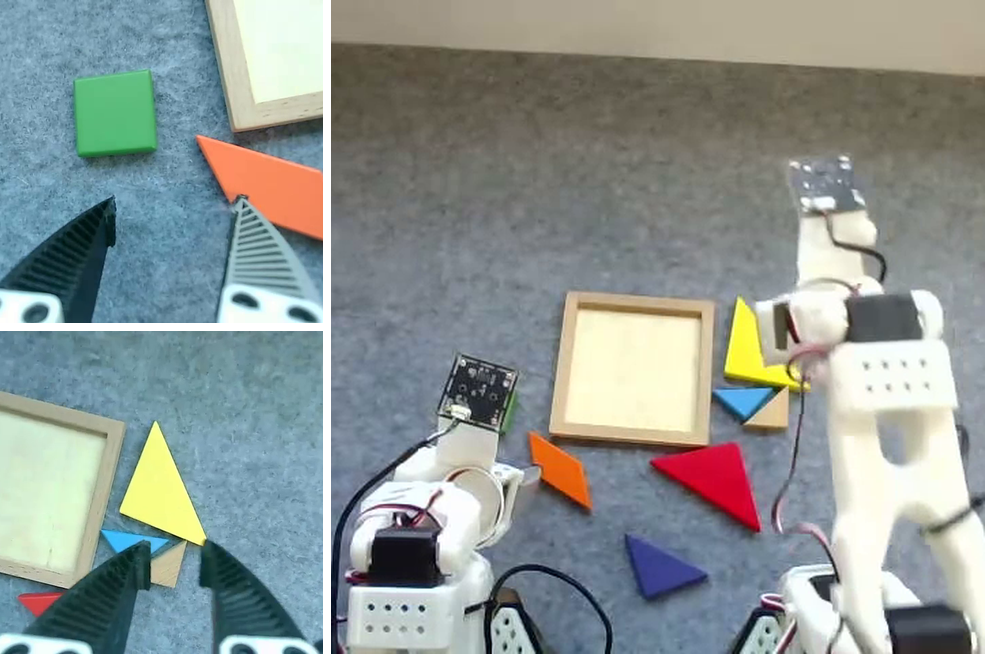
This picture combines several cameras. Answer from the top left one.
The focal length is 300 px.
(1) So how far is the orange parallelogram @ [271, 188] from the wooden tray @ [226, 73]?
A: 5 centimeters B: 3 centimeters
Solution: A: 5 centimeters
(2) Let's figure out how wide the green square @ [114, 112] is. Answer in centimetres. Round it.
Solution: 3 centimeters
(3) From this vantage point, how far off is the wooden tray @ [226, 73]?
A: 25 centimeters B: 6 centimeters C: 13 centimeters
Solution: C: 13 centimeters
